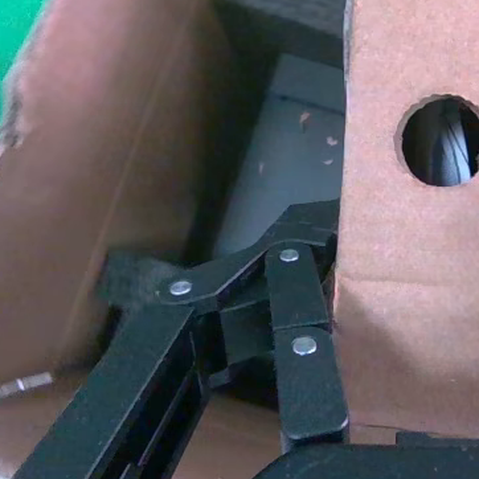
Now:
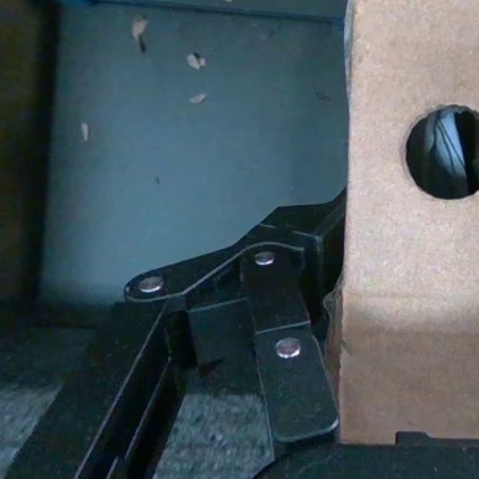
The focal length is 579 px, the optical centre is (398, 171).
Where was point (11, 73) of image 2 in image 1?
[226, 127]
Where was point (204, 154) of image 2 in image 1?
[323, 194]
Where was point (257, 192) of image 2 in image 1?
hidden
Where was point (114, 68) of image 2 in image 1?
[285, 136]
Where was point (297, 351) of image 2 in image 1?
on the gripper
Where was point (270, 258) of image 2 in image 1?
on the gripper
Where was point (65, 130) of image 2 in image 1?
[249, 165]
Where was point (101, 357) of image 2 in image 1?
on the gripper
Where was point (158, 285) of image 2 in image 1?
on the gripper
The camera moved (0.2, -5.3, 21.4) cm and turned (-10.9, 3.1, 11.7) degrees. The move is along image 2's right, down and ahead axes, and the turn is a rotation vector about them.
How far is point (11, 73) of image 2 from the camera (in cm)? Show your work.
Match in image 1: (226, 127)
Lens distortion: too large to triangulate
Estimated depth: about 31.1 cm
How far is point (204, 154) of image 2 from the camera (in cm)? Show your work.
Match in image 1: (323, 194)
Lens distortion: small
With the camera's turn undone = (323, 194) rotated by (10.9, -3.1, -11.7) degrees = (285, 102)
Disparity in x = 285 - 204 = 81 px
Pixels from centre = 285 - 398 = -113 px
Depth = (focal length * move right - pixels from centre * move ahead) / disparity = (579 * 0.2 - (-113) * 21.4) / 81 = (115.8 - (-2418.2)) / 81 = 2534 / 81 = 31.3 cm
